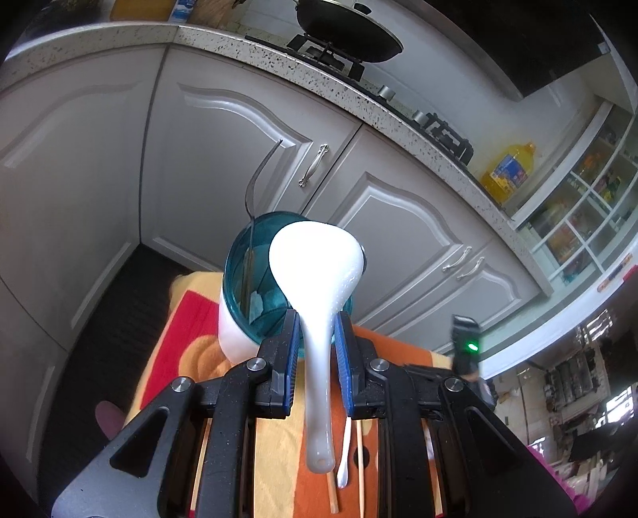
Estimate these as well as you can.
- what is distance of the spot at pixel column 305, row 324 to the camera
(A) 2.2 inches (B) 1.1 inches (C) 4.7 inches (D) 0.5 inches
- C
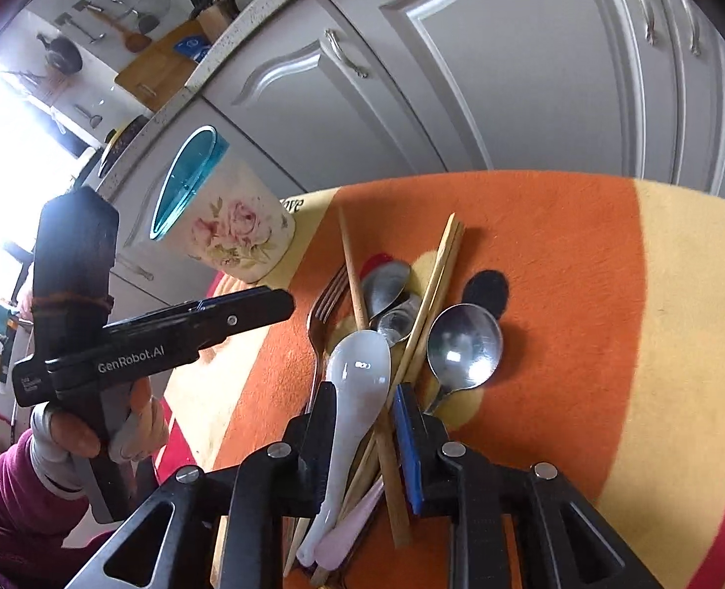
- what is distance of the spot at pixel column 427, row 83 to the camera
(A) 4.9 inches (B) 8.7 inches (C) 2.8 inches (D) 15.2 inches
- D
